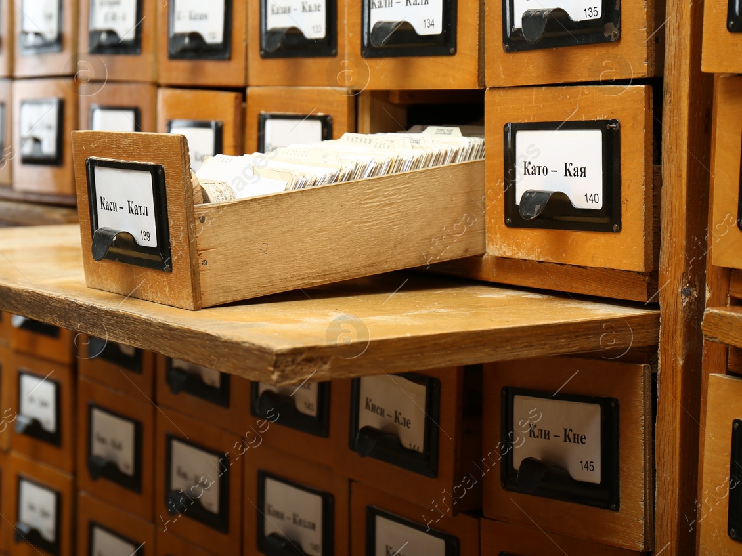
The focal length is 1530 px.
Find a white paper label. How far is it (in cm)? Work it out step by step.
Pixel: (561, 165)
Opposite edges: (516, 151), (603, 177)
Size in pixels = √((603 - 516)² + (177 - 151)²) = 91 px
Real size ≈ 8.0 cm
Depth = focal length · real size / size in pixels = 1530 · 8.0 / 91 = 134.5 cm
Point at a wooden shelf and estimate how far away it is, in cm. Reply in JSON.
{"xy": [258, 325], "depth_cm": 119.4}
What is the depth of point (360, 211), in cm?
133.0
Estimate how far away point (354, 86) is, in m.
1.55
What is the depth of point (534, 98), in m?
1.39
